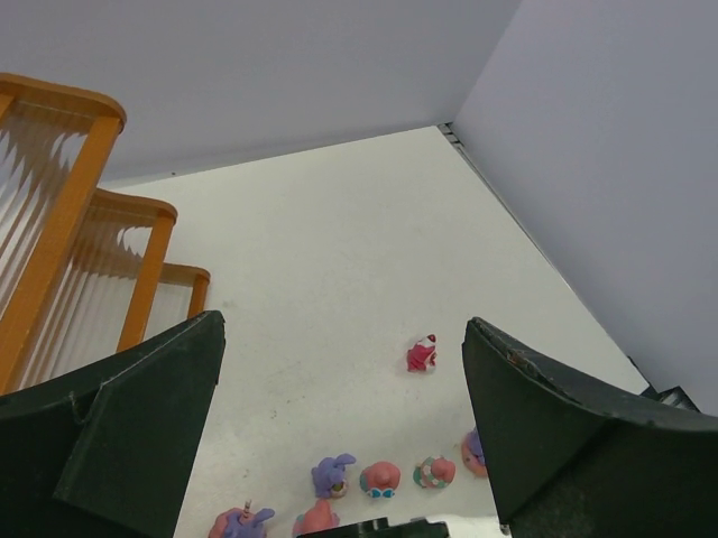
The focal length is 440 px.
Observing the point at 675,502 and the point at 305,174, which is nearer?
the point at 675,502

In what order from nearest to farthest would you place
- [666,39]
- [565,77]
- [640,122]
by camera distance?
[666,39], [640,122], [565,77]

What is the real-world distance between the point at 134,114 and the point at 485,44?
0.697 meters

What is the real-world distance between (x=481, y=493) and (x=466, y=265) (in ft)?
1.303

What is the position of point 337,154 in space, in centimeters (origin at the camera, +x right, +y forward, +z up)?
(-4.0, 90.4, 24.6)

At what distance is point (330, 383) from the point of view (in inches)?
25.09

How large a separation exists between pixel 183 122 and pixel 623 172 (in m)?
0.774

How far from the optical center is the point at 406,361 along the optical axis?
0.692m

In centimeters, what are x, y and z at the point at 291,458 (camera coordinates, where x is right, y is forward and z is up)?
(-8.5, 56.8, -24.0)

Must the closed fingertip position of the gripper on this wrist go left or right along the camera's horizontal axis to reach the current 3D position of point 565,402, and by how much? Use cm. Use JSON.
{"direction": "right", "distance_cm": 4.1}

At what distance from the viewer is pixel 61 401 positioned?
74mm

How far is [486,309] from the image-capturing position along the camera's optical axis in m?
0.799

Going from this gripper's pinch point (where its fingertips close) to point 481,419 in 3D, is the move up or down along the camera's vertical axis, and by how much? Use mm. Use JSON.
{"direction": "down", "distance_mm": 24}

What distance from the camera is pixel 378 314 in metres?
0.725

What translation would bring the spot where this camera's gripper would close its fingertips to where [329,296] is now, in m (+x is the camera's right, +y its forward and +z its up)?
(-0.040, 0.567, -0.019)

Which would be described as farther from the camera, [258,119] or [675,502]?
[258,119]

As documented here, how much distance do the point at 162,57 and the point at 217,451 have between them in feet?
1.765

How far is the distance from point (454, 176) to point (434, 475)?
2.108 feet

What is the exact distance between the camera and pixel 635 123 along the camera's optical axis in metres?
0.753

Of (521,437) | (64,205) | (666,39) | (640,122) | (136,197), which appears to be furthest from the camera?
(640,122)

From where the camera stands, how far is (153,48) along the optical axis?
59.5 cm

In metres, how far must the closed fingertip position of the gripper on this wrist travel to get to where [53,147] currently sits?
0.425

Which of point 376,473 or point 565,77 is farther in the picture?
point 565,77

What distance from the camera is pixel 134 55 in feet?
1.936

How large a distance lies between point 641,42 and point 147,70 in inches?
30.35

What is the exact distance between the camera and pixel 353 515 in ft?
1.811

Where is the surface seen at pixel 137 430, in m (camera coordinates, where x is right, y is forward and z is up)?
(-0.047, 0.094, -0.034)
